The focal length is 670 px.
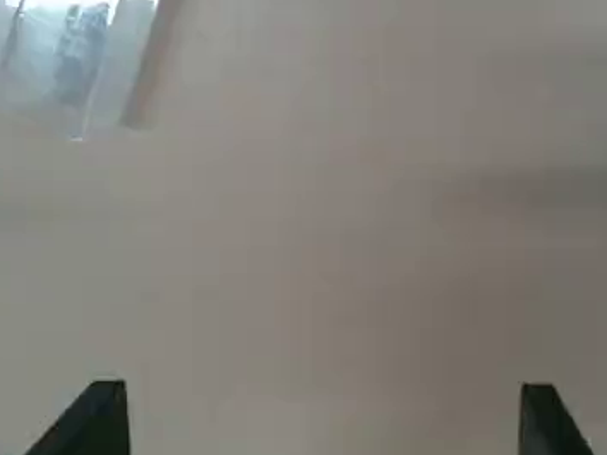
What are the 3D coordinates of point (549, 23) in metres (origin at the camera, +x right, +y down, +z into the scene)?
(0.187, -0.155, 0.481)

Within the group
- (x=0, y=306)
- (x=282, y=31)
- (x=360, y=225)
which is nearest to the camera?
(x=282, y=31)

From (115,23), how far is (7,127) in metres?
0.131

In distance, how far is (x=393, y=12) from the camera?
0.495 meters

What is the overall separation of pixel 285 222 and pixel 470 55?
0.660ft

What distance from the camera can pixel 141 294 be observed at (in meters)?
0.597

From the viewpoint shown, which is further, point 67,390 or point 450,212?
point 67,390

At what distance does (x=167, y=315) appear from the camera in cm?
60.0

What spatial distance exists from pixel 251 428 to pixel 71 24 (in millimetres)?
379

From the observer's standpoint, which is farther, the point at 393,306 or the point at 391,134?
the point at 393,306

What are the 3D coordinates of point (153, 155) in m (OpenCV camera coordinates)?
(-0.122, -0.060, 0.557)

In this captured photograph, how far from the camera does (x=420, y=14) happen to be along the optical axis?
492 millimetres

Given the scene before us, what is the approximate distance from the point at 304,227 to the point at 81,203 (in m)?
0.190

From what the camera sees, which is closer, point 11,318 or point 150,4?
point 150,4

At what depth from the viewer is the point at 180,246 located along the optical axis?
0.578 meters

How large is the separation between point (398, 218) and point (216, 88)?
180 mm

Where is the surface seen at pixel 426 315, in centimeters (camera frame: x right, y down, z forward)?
(10.5, 7.4, 56.6)

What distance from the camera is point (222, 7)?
1.681 ft

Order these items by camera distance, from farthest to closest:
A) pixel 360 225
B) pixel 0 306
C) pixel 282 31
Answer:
pixel 0 306, pixel 360 225, pixel 282 31

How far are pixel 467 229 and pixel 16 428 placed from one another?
45.6 centimetres

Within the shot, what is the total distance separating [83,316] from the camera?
612 mm

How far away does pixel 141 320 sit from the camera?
60.5 centimetres

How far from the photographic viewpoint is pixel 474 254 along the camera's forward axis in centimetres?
54.4
